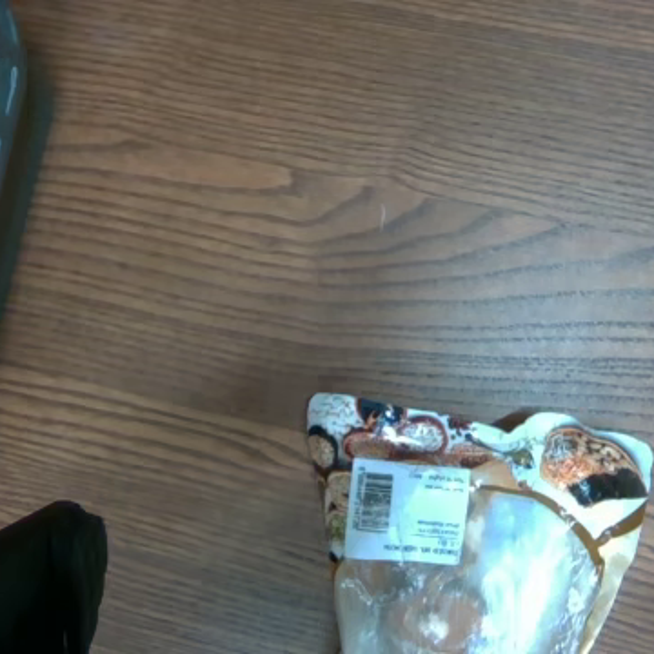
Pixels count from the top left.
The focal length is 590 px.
What's the spacing between the jaw tips and the packet at (482,516)? Use centimeters. Round it.
Answer:
17
would 30cm of forward travel leave the gripper short of the white label at (406,498)
Answer:
No.
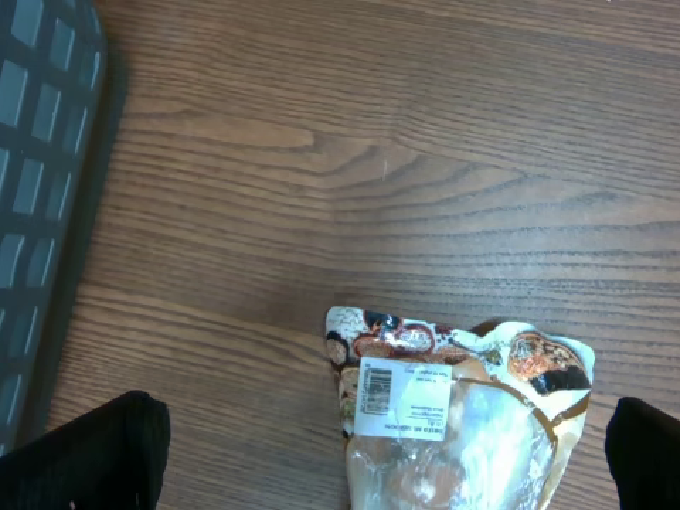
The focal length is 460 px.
What's the spacing between the jaw tips and the white label at (403,388)? Use centimeters. Round it.
Answer:
15
